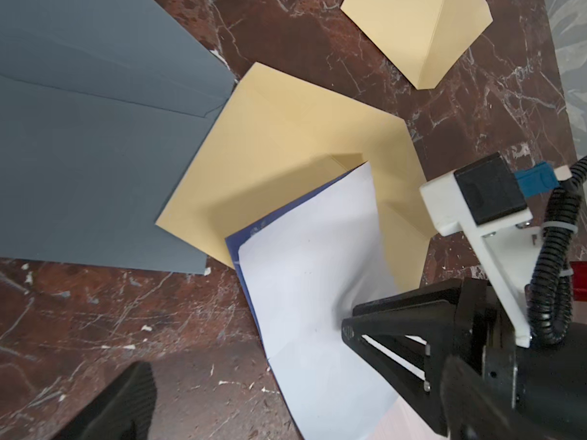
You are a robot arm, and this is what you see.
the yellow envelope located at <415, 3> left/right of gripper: Right.
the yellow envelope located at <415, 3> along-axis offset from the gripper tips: 34.8 cm.
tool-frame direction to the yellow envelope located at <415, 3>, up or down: Up.
